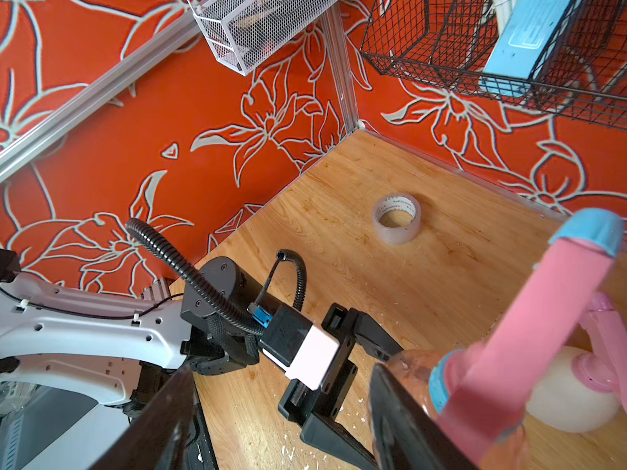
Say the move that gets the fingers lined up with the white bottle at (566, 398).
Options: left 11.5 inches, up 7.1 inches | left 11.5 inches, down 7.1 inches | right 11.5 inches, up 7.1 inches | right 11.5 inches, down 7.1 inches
right 11.5 inches, down 7.1 inches
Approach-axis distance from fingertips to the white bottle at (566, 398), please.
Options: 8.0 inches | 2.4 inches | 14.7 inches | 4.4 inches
4.4 inches
